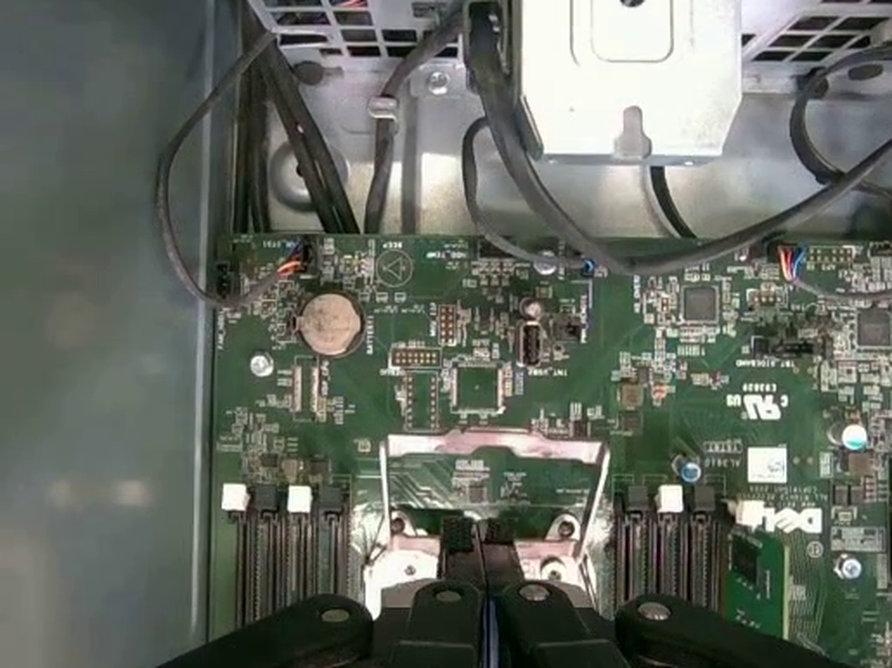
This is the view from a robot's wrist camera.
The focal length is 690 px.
How wide is the round coin battery from the gripper's point of view?
Answer: 0.021 m
Estimate the distance between the camera and the green board.
Options: 1.858 m | 0.459 m | 0.923 m | 0.228 m
Answer: 0.228 m
The round coin battery is how far from the camera?
Options: 0.362 m | 0.584 m | 0.224 m
Answer: 0.224 m
